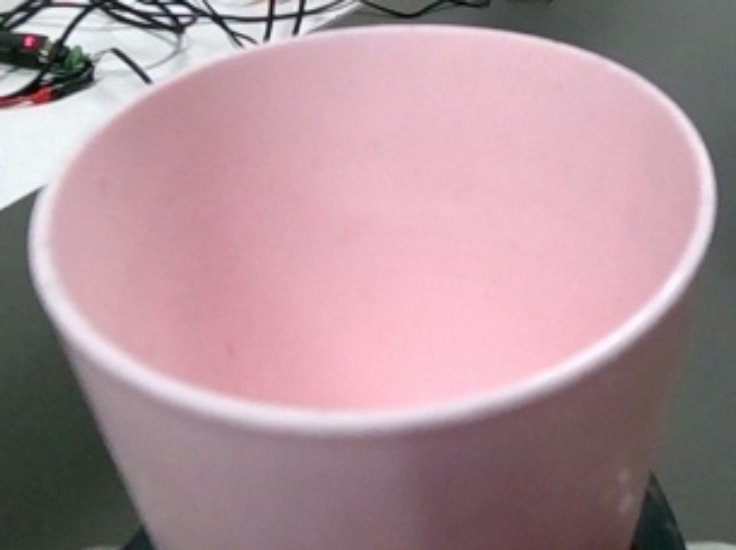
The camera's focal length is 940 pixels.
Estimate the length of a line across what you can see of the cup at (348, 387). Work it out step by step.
True size ≈ 5.4 cm
Endpoints: (80, 387), (669, 387)
Size in the image = 669 − 80 = 589 px
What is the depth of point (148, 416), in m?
0.077
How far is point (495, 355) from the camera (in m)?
0.148
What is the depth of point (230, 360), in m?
0.132
